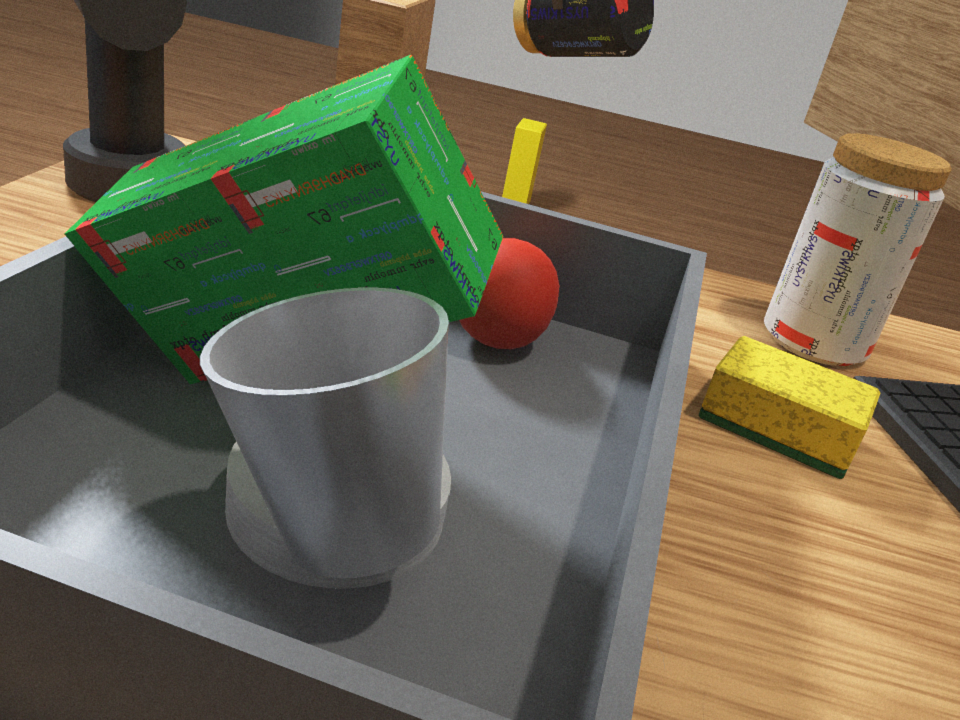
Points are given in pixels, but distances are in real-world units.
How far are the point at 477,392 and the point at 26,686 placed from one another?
28.2cm

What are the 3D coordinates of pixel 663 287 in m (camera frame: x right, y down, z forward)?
(0.119, -0.047, 0.563)

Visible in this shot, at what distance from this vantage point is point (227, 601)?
1.098ft

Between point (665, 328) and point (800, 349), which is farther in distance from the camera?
point (800, 349)

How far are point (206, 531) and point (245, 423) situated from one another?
10.9 centimetres

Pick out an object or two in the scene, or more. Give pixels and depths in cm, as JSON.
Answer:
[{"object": "cup", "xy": [344, 439], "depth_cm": 27.4}, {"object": "jar", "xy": [855, 248], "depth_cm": 57.3}]

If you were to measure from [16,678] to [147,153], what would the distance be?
0.462 metres

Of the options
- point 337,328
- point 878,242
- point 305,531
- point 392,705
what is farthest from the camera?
point 878,242

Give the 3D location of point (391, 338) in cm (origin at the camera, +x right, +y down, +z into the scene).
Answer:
(-3.4, -0.8, 33.7)

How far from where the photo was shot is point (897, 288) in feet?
1.943

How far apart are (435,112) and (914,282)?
339.1cm

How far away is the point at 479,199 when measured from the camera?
1.334 feet

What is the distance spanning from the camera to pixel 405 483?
11.66 inches

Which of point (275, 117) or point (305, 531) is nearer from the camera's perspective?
point (305, 531)

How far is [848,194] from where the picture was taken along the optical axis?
1.856ft

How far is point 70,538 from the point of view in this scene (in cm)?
34.8

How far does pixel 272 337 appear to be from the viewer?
0.330 m

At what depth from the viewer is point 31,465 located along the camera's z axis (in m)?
0.380
